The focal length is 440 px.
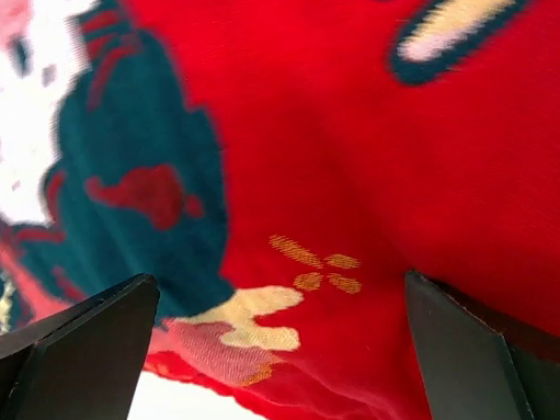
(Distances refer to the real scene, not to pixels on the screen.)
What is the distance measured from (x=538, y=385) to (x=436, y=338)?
0.159 ft

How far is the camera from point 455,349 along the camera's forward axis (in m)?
0.101

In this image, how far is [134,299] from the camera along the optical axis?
0.128m

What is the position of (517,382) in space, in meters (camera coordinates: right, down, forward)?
(0.041, 0.030, 0.072)

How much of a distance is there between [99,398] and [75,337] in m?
0.021

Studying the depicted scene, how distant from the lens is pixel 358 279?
13.3cm

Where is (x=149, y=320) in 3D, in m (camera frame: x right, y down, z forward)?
(-0.042, 0.036, 0.141)

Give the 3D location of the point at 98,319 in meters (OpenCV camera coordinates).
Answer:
(-0.044, 0.027, 0.106)

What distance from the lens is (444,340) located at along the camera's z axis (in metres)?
0.108

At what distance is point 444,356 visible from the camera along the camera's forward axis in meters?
0.108

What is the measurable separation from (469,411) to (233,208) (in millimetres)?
87

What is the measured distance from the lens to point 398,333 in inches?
5.27

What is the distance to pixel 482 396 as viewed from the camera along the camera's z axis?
0.086m

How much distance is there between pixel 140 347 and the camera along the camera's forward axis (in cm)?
13.3

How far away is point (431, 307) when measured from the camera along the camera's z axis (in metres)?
0.117

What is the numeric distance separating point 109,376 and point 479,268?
0.333 ft
